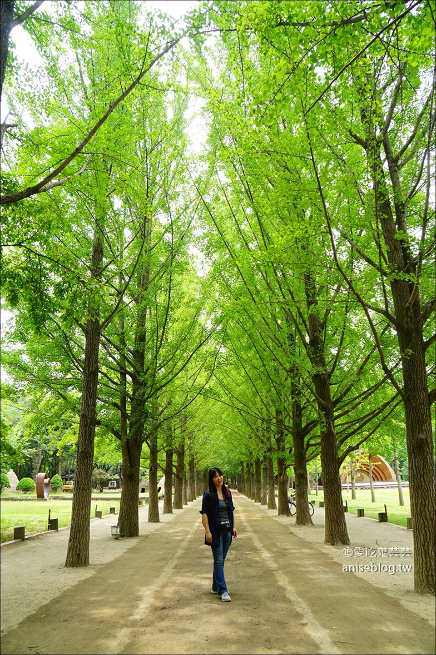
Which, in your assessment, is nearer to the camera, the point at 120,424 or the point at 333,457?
the point at 333,457

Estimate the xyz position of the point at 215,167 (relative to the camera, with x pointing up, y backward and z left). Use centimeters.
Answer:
(402, -978, 7)

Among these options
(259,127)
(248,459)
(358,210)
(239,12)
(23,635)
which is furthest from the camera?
(248,459)

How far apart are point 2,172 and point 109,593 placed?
590 centimetres

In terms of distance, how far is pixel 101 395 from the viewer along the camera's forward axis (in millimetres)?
12328

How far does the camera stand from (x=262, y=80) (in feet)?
19.7

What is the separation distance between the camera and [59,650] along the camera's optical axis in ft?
10.3

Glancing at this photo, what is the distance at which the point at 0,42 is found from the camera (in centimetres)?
400

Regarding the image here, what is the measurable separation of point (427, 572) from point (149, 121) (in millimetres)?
10101

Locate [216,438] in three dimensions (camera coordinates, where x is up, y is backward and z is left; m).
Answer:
(-11.92, -41.81, 0.12)

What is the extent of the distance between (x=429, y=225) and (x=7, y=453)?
7379mm

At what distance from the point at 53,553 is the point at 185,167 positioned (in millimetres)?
10354

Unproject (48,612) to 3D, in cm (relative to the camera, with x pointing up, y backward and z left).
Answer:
(-339, -464, 201)

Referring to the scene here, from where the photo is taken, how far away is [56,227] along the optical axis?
20.7 feet

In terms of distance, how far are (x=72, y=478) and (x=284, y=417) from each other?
45.9 metres

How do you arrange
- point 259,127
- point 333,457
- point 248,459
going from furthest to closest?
point 248,459
point 333,457
point 259,127

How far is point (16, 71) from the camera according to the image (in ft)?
17.5

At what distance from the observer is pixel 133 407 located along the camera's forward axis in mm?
12594

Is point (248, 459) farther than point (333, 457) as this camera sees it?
Yes

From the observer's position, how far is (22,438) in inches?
452

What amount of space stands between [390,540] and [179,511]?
1696 cm

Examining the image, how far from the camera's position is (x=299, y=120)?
6.46m

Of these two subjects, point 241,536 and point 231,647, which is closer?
point 231,647
